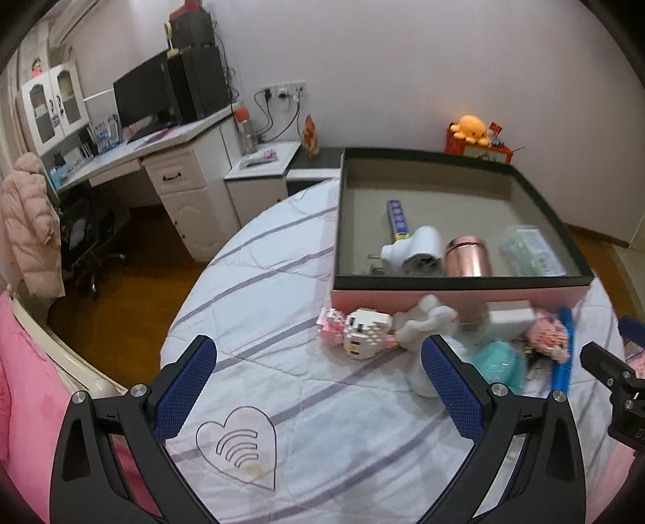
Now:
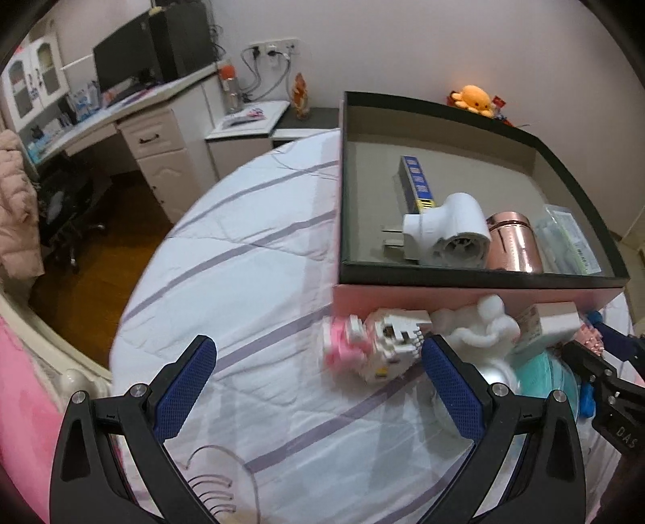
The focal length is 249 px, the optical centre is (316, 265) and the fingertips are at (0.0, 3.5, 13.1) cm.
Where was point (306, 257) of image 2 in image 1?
[315, 279]
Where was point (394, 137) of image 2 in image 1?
[386, 182]
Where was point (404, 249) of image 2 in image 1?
[384, 270]
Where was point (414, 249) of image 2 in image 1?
[389, 269]
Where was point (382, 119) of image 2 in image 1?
[375, 168]
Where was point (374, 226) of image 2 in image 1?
[365, 254]
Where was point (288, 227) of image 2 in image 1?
[302, 258]
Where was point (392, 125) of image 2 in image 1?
[384, 173]
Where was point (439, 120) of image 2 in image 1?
[424, 164]
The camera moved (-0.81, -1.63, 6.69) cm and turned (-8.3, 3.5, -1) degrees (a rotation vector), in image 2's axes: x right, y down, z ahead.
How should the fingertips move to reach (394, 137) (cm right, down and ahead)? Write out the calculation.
In image 1: (386, 182)
Lens distortion: too large to triangulate
Depth ≈ 25.2 cm
Right of the camera ≈ 9.1 cm
Down from the camera ≈ -15.0 cm
Offset = (right, down, depth) - fingertips = (9.1, -15.0, 25.2) - (0.0, 3.5, 13.1) = (9.1, -18.5, 12.1) cm
Would closing now pinch that exact spot? no
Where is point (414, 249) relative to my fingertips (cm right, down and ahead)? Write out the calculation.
In image 1: (389, 269)
Lens distortion: small
With the camera's turn undone = (389, 269) rotated by (8.3, -3.5, 1) degrees = (373, 234)
Shift in x = 373 - 414 = -41 px
Pixels from centre = 373 - 316 = 57 px
Depth = (focal length × move right - pixels from centre × move ahead) / shift = (249 × (-0.81) - 57 × 6.69) / (-41) = (-201.69 - 381.33) / (-41) = -583.02 / (-41) = 14.2 cm
Right of the camera ≈ 5.9 cm
Down from the camera ≈ -1.0 cm
Offset = (right, down, depth) - fingertips = (5.9, -1.0, 14.2) - (0.0, 3.5, 13.1) = (5.9, -4.5, 1.1) cm
Would closing now pinch that exact spot? no
